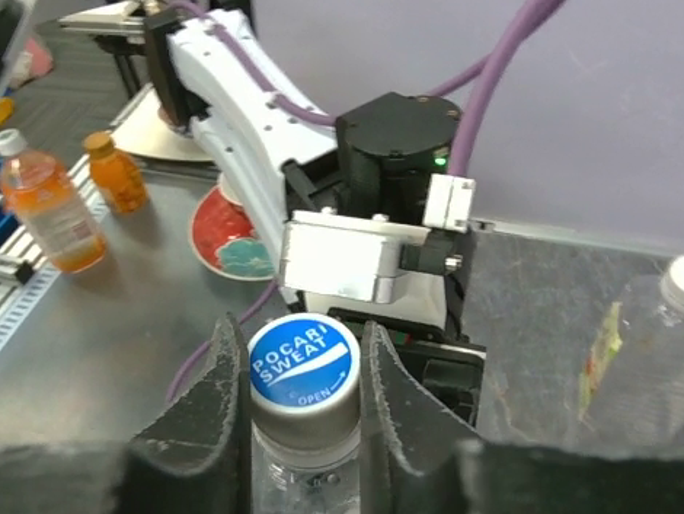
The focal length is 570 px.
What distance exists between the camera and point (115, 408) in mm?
629

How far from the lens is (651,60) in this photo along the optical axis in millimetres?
603

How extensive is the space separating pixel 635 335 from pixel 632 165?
0.338 m

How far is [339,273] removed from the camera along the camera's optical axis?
193 millimetres

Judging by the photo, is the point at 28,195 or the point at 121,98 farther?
the point at 121,98

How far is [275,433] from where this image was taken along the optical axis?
0.081 metres

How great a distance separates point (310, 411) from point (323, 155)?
0.931ft

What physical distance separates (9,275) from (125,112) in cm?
39.7

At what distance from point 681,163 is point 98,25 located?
118.4 cm

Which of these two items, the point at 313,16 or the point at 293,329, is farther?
the point at 313,16

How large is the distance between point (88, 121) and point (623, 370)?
2507mm

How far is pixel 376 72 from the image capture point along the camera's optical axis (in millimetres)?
716

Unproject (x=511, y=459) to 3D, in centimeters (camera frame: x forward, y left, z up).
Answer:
(3.4, -1.0, -1.2)

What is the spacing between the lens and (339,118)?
0.286 meters

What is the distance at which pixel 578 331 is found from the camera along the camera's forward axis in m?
0.645

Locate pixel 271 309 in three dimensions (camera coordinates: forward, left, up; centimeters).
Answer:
(69.7, 8.7, -6.4)

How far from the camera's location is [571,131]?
0.694 m

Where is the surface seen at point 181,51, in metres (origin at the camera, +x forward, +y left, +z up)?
(0.442, 0.127, 0.161)

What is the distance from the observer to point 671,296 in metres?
0.409

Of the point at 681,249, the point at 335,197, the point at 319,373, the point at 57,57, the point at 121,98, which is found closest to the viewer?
the point at 319,373

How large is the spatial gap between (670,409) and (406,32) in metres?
0.473

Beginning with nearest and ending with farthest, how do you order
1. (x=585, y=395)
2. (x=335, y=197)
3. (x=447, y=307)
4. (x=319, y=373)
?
(x=319, y=373)
(x=447, y=307)
(x=335, y=197)
(x=585, y=395)
